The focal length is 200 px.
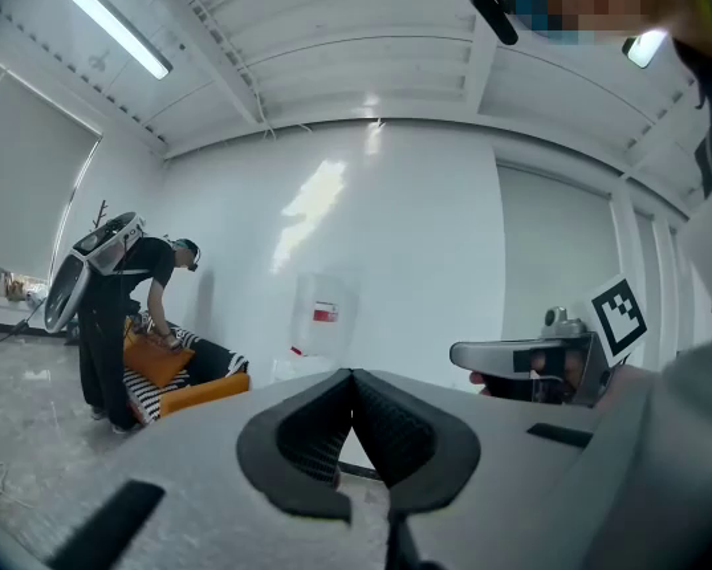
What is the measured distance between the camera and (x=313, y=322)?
1030mm

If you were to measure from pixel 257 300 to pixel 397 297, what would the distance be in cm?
100.2

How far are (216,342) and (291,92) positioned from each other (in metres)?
2.30

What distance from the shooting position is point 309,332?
1034 mm

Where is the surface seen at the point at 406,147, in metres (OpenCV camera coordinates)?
(0.409, -1.085, 1.364)

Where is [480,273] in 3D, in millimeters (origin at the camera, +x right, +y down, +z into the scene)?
(796, -64, 1165)

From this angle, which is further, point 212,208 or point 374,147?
point 212,208

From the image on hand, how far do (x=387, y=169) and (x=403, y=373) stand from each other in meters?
1.43

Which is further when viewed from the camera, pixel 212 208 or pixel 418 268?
pixel 212 208

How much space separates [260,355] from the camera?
1.34m

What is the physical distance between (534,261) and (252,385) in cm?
230.2

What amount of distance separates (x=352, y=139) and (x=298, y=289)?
1351mm

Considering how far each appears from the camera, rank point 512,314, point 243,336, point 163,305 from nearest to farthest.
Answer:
1. point 512,314
2. point 243,336
3. point 163,305

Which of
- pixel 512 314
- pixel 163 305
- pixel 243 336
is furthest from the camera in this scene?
pixel 163 305

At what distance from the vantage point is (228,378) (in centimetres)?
116.8

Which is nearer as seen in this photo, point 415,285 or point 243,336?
point 415,285

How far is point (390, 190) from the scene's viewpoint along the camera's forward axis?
1.34 meters

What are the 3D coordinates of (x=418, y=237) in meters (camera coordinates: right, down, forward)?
(0.411, -0.307, 1.263)

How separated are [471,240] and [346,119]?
5.004ft

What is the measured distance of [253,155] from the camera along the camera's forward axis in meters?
1.64

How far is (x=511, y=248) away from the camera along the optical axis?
1258 millimetres

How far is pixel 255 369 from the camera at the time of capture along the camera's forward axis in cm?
133.3

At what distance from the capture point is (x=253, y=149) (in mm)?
1655
